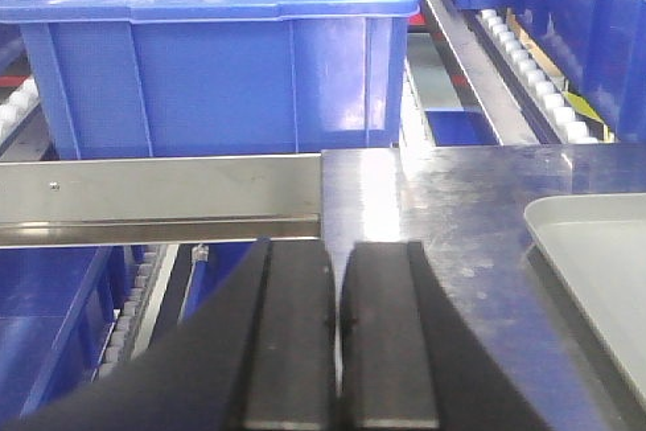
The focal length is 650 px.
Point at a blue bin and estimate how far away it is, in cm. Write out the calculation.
Position in the image: (181, 33)
Opposite edges: (25, 34), (406, 24)
Size in the image = √((406 - 25)² + (34 - 24)²) = 381 px
Real size ≈ 31.9 cm
Depth = focal length × real size / size in the image = 650 × 31.9 / 381 = 54.4 cm
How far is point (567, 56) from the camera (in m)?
0.79
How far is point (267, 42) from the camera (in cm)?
55.2
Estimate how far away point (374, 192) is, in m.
0.50
